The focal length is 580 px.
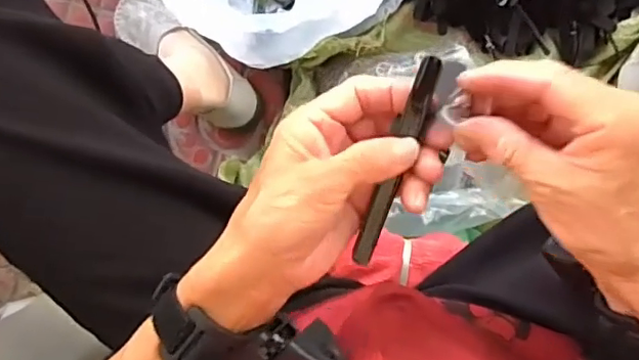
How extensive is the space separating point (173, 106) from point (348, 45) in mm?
218

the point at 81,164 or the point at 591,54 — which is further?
the point at 591,54

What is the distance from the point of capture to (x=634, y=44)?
638mm

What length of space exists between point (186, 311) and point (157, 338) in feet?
0.080

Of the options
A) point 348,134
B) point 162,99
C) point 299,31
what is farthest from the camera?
point 299,31

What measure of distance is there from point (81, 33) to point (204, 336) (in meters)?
0.251

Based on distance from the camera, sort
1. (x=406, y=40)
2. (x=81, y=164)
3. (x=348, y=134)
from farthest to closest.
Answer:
1. (x=406, y=40)
2. (x=81, y=164)
3. (x=348, y=134)

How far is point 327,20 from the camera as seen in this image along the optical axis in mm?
625

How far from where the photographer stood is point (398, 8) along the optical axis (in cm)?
67.1

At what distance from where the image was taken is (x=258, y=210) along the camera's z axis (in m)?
0.275

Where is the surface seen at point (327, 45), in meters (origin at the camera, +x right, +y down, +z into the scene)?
(0.009, -0.152, 0.658)

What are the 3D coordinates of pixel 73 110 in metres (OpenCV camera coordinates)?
(-0.166, -0.047, 0.393)

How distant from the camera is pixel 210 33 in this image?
25.69 inches

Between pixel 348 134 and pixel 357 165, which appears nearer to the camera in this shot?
pixel 357 165

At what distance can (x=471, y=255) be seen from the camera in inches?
18.67

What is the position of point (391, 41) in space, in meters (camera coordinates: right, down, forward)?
(0.086, -0.165, 0.691)

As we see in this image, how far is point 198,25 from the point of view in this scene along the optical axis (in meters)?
0.657

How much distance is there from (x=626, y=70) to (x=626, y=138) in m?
0.449

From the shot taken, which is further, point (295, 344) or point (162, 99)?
point (162, 99)

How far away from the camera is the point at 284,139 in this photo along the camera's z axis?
287 millimetres

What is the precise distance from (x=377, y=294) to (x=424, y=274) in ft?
0.462

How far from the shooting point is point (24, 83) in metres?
0.372

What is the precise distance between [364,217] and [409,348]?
0.085m
